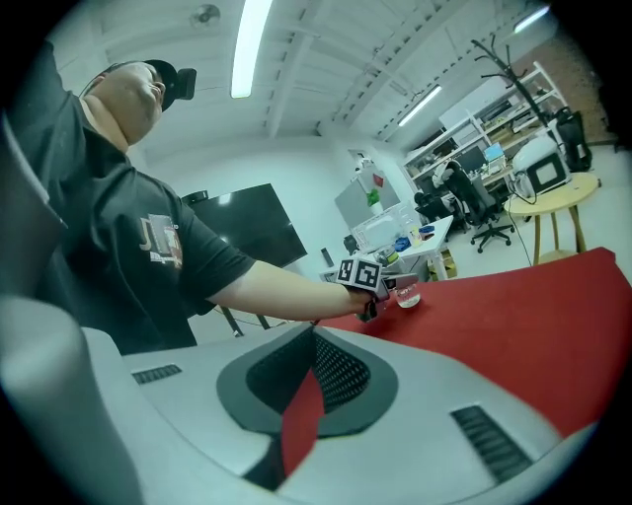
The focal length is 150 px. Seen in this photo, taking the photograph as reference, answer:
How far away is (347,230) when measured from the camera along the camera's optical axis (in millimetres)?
1944

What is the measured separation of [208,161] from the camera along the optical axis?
1.429 m

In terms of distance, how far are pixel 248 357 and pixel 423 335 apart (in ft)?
1.184

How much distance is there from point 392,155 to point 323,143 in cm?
212.4

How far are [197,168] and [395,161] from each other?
3.985 meters

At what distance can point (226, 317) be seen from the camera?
36.86 inches

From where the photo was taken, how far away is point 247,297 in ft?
0.906

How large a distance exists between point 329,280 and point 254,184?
4.629ft

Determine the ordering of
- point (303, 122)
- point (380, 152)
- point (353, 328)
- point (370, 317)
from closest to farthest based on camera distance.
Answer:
point (370, 317), point (353, 328), point (303, 122), point (380, 152)

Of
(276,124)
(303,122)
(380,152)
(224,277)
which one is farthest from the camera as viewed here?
(380,152)

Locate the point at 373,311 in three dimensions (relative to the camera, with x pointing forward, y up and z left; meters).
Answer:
(0.334, -0.148, -0.143)

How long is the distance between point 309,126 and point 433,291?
2.886m

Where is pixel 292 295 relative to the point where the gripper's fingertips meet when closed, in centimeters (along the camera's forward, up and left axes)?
(19.0, -4.0, 3.8)

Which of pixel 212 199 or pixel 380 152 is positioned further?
pixel 380 152

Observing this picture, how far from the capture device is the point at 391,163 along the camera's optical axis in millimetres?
2974

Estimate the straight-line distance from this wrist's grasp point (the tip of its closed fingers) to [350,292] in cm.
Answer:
23.6

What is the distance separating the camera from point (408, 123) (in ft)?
9.046

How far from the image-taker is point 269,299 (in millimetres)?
285

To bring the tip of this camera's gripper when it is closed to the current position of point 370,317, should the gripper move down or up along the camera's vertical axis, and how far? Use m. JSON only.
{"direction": "down", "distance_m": 0.110}

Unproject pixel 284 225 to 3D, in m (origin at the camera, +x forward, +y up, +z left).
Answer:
(1.184, 0.202, 0.242)

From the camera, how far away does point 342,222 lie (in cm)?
194.0

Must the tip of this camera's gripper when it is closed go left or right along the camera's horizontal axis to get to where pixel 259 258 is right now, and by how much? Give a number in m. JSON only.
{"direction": "left", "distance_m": 0.393}

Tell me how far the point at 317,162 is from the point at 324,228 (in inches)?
42.18

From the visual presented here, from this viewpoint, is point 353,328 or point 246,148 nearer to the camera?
point 353,328

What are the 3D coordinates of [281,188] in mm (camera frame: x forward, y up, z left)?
(1718, 748, 400)

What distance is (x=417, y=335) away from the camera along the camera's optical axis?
0.885ft

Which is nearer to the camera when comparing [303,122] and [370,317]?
[370,317]
